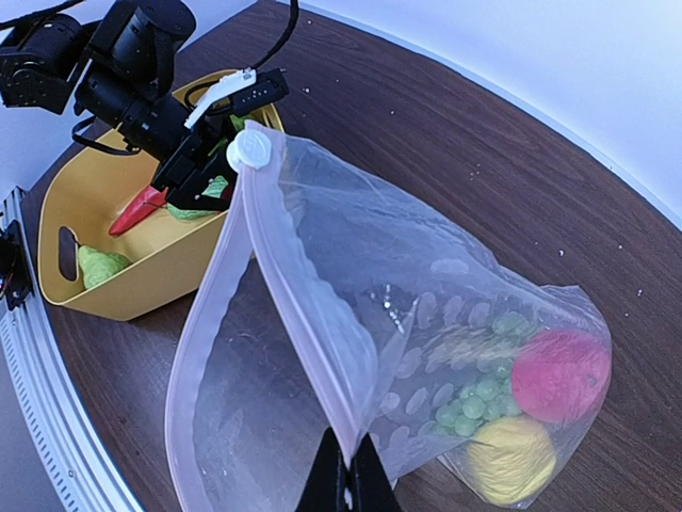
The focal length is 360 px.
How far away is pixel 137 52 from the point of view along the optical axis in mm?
211

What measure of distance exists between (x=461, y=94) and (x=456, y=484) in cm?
47.9

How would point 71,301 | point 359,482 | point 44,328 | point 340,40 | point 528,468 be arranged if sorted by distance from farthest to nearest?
1. point 340,40
2. point 44,328
3. point 71,301
4. point 528,468
5. point 359,482

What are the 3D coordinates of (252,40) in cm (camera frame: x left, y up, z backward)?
(17.9, 40.6, -58.9)

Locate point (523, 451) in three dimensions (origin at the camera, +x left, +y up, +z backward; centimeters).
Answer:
(-14.4, -16.0, -23.9)

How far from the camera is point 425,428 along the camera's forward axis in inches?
10.38

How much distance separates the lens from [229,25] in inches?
24.95

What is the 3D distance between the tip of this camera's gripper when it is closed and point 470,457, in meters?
0.23

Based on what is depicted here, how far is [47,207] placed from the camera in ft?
1.12

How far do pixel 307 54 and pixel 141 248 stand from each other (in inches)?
15.80

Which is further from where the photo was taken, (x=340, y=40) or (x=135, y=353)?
(x=340, y=40)

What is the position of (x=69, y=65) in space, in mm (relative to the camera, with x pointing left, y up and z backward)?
(220, 150, -201)

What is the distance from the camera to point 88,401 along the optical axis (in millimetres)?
351

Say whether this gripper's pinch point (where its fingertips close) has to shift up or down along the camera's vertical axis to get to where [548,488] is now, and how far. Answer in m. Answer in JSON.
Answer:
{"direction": "down", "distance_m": 0.171}

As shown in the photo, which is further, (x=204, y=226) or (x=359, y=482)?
(x=204, y=226)

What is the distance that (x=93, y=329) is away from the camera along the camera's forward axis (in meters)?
0.39

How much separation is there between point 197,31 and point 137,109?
54.7 centimetres

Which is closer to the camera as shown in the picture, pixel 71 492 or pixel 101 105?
pixel 101 105

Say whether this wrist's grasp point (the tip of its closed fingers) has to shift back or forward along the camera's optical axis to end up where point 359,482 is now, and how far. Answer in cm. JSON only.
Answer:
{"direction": "back", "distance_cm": 2.6}

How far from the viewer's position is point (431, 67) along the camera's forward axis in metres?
0.49

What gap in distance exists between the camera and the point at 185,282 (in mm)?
355

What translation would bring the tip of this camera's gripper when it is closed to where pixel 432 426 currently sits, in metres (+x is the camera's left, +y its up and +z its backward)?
(-0.068, -0.085, -0.173)

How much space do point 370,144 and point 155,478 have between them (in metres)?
0.47

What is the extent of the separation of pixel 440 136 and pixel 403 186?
0.09 metres

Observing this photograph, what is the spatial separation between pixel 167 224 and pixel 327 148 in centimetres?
23.0

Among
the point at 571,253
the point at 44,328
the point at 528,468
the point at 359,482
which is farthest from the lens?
the point at 44,328

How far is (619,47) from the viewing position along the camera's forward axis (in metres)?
0.28
